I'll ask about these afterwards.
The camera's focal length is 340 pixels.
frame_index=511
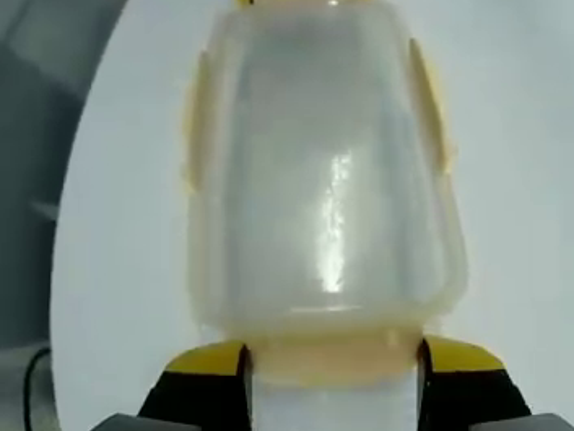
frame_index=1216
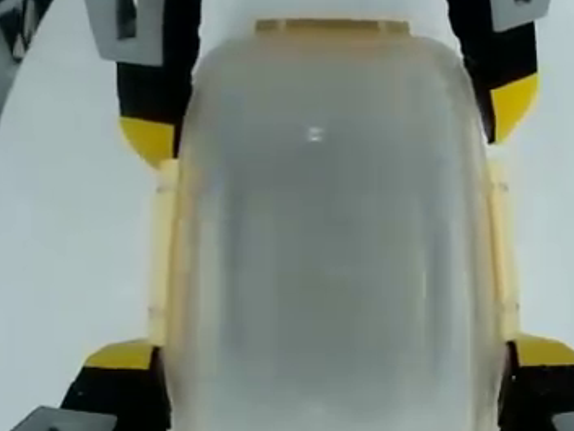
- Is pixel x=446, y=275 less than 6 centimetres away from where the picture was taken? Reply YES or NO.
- NO.
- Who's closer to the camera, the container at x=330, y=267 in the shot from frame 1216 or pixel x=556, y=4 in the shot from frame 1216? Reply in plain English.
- The container at x=330, y=267 in the shot from frame 1216, it seems.
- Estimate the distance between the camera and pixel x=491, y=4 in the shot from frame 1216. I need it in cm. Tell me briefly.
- 6.2 centimetres from the camera.
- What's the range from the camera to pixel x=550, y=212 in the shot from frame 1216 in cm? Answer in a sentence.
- I'd estimate 16.2 centimetres.
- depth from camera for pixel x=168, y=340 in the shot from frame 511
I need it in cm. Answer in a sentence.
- It's roughly 20.9 centimetres from the lens.
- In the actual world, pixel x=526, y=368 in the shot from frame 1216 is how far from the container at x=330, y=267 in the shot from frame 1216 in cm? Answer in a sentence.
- They're about 8.8 centimetres apart.
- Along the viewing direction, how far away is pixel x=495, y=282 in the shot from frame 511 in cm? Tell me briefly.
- Estimated at 19.3 centimetres.
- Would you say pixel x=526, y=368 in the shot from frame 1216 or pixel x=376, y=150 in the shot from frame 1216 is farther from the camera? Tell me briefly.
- Looks like pixel x=376, y=150 in the shot from frame 1216.
